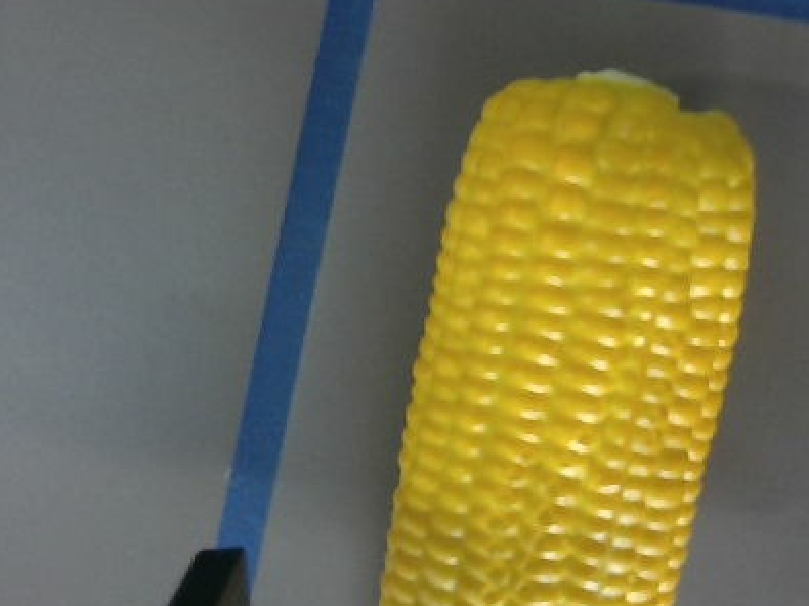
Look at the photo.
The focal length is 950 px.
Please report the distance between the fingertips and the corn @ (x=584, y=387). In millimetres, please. 38
